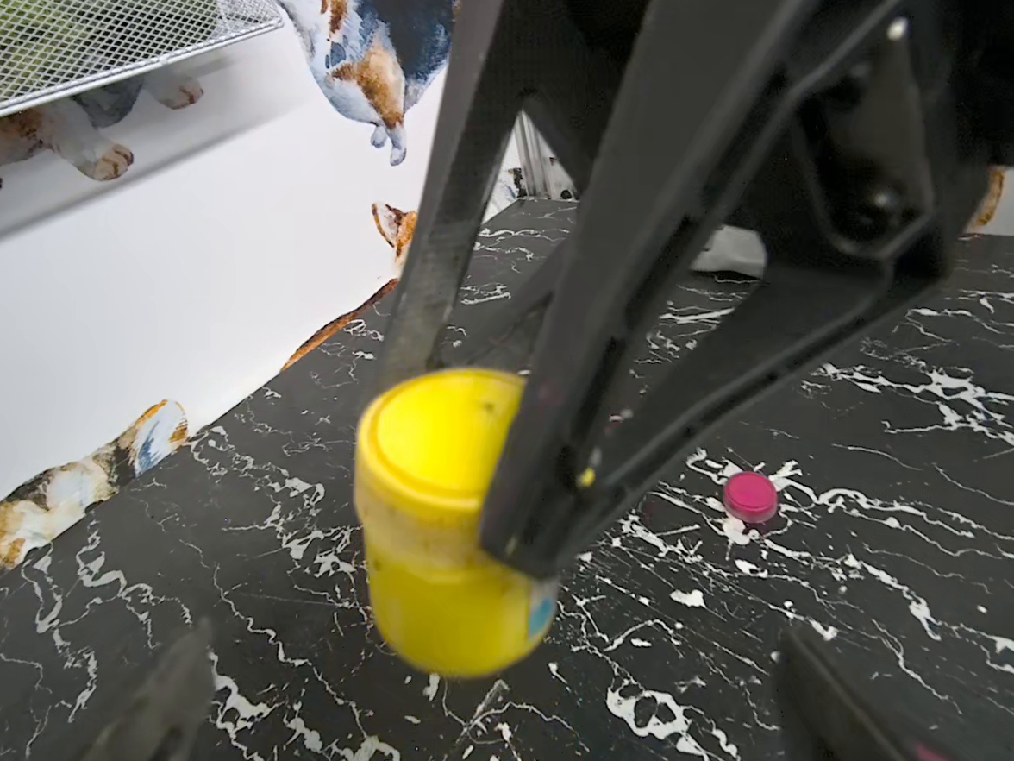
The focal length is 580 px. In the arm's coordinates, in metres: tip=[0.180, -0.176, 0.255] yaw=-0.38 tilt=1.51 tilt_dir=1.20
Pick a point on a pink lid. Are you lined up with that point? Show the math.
Pink lid: at (747, 496)
Spot straight below the gripper: (498, 658)
Offset right in the image ~ 0.124 m
Offset up in the image ~ 0.228 m
Image right, in the arm's axes = (cos(yaw), sin(yaw)) = (cos(-0.38), sin(-0.38)) = (0.929, -0.371)
Image up, in the arm's axes = (-sin(yaw), cos(yaw)) = (0.371, 0.929)
Move = offset right * image right + offset up * image up = 0.124 * (0.929, -0.371) + 0.228 * (0.371, 0.929) = (0.200, 0.166) m
Goal = tip + move = (0.180, -0.176) + (0.200, 0.166) = (0.380, -0.010) m
Length of the move = sqrt(0.200**2 + 0.166**2) = 0.260 m
Lined up (within 0.02 m)? 0.260 >= 0.02, so no
